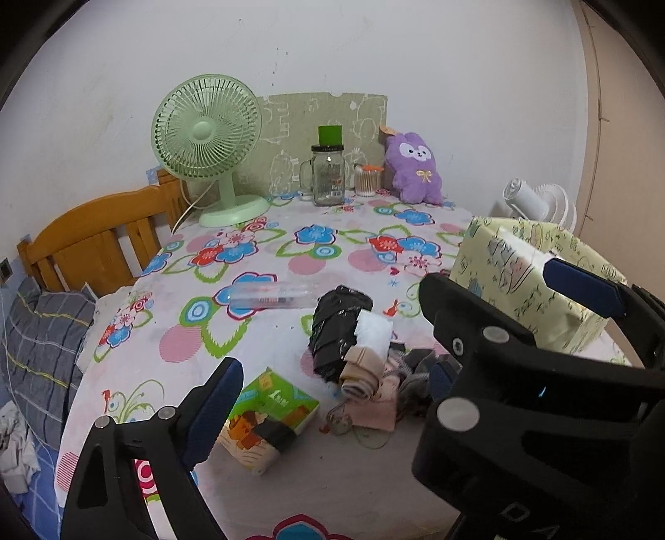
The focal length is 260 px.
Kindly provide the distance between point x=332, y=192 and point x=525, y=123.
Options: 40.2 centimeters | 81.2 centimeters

81.2 centimeters

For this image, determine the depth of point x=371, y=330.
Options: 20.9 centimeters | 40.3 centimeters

20.9 centimeters

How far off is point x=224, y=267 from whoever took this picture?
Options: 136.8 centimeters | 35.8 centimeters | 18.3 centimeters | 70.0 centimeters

35.8 centimeters

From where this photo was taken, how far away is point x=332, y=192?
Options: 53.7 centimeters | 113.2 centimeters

53.7 centimeters

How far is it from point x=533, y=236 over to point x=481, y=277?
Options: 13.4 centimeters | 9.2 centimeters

13.4 centimeters

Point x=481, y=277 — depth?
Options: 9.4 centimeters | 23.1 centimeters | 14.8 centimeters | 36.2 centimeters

23.1 centimeters

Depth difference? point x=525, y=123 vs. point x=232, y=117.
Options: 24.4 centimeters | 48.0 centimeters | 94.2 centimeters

24.4 centimeters

